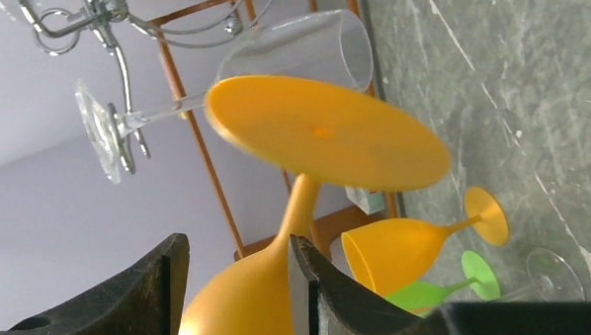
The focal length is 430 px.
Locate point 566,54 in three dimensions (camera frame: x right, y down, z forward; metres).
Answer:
(0.203, -0.084, 0.345)

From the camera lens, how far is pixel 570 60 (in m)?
0.344

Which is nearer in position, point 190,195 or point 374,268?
point 374,268

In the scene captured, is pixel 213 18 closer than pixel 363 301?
No

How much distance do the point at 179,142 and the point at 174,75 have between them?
342mm

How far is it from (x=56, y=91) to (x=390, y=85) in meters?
0.625

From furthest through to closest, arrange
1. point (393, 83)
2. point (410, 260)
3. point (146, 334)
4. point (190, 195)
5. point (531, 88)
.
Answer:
1. point (190, 195)
2. point (393, 83)
3. point (410, 260)
4. point (531, 88)
5. point (146, 334)

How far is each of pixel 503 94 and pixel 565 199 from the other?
0.109 metres

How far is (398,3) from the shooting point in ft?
1.783

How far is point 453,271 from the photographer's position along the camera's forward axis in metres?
0.663

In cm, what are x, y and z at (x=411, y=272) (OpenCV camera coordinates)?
(12.4, 11.3, 47.0)

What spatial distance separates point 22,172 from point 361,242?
83.5 centimetres

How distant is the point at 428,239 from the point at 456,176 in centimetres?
11.6

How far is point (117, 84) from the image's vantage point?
86.7 centimetres

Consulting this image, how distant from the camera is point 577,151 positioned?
0.366 m

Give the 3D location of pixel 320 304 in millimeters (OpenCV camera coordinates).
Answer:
(5, 27, 82)

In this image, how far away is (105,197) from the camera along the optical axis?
921 millimetres

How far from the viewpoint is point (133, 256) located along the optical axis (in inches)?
34.81

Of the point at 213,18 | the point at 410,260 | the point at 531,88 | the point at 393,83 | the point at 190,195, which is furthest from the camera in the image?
the point at 190,195

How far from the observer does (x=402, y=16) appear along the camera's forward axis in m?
0.547

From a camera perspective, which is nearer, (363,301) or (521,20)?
(363,301)

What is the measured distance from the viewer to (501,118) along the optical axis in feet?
1.442

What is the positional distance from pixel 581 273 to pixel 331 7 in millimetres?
516
